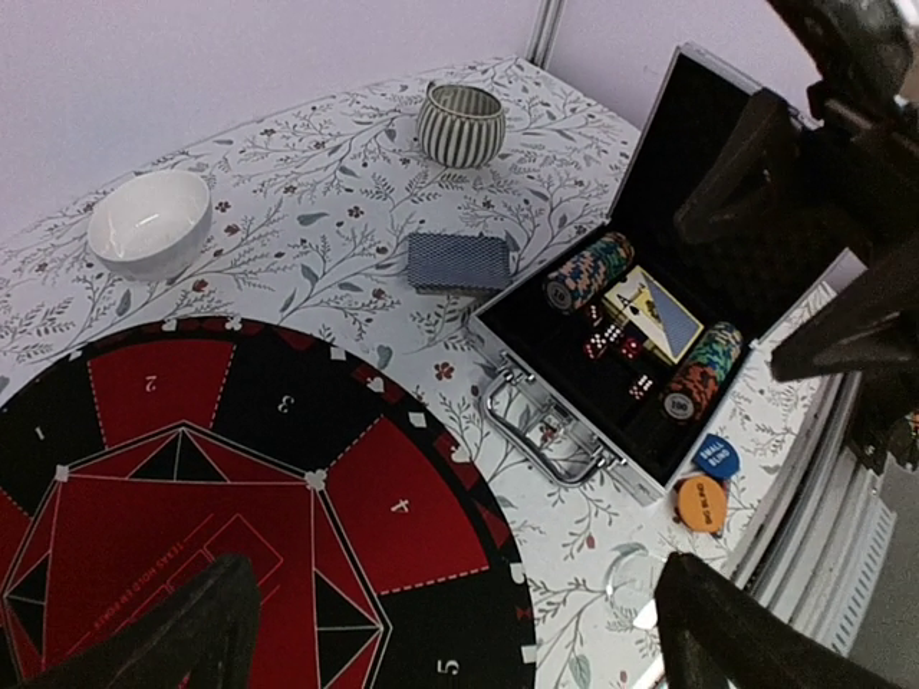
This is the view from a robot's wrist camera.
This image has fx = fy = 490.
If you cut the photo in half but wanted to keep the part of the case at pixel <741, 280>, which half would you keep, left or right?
right
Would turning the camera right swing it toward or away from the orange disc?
toward
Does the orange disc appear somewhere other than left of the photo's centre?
yes
